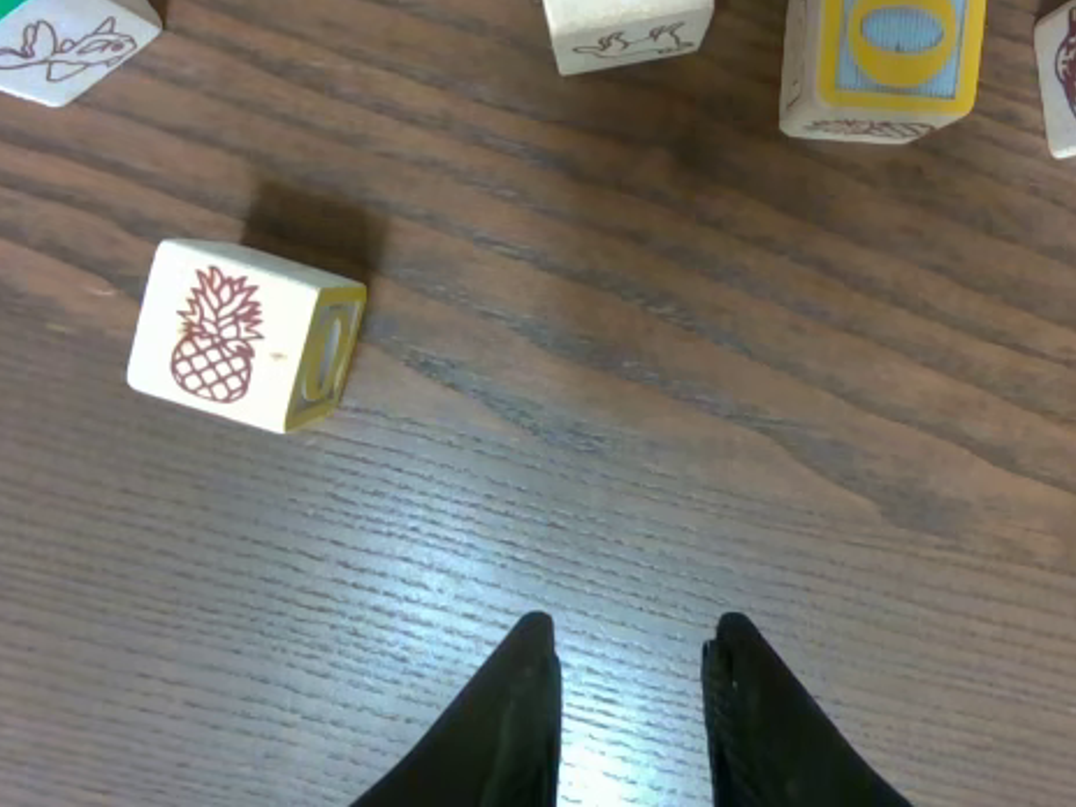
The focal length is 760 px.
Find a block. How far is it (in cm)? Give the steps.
Pixel: (246, 323)
Edges: (222, 417), (267, 256)
Apparent size = sqrt((267 - 222)**2 + (417 - 256)**2) = 167 px
Real size ~ 3.1 cm
Distance from the camera = focal length * real size / apparent size = 760 * 3.1 / 167 = 14.1 cm
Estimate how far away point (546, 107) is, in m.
0.162
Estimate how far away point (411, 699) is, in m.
0.181
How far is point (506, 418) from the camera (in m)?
0.172
